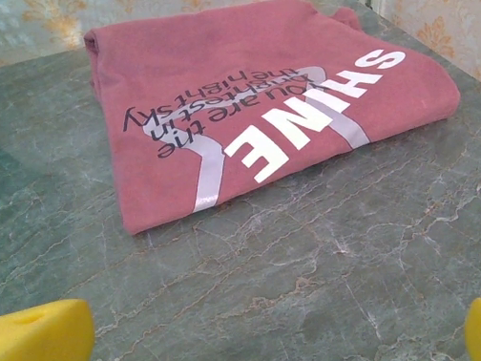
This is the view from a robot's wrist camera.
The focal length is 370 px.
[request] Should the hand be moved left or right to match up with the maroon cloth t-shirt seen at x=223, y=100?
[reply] Left.
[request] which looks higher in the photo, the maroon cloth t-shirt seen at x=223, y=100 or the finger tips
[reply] The maroon cloth t-shirt seen at x=223, y=100.
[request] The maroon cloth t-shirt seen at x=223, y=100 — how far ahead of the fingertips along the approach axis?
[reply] 0.175 meters.
